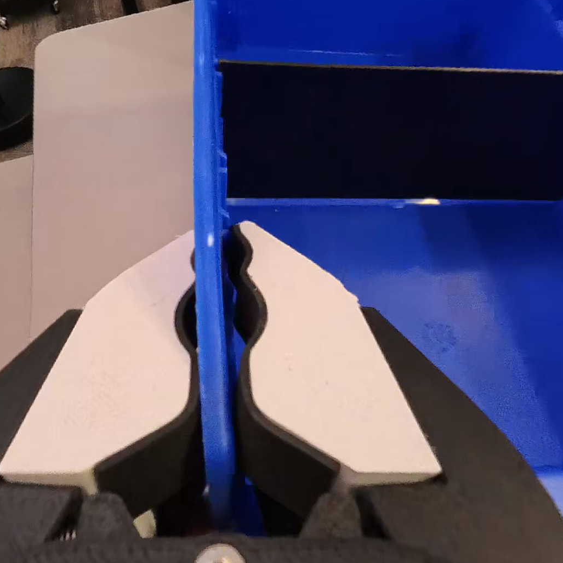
Prompt: From the camera's point of view, which is nearer: the spot at <392, 8> or the spot at <485, 217>?
[a] the spot at <392, 8>
[b] the spot at <485, 217>
Response: b

Prompt: what depth is the spot at <501, 74> at
[a] 28.0 cm
[b] 17.6 cm
Response: b

Prompt: Estimate how far from the lens the spot at <111, 127> is.
[a] 32.0 cm
[b] 15.8 cm
[c] 64.6 cm
Response: a

Prompt: Tell me which of the spot at <538, 295> and the spot at <24, 296> is more distant from the lens.
[a] the spot at <538, 295>
[b] the spot at <24, 296>
Response: b

Prompt: How far into the scene is the spot at <291, 315>, counting from the camera?
[a] 17.0 cm
[b] 30.9 cm
[c] 9.3 cm
[d] 56.2 cm
Response: c

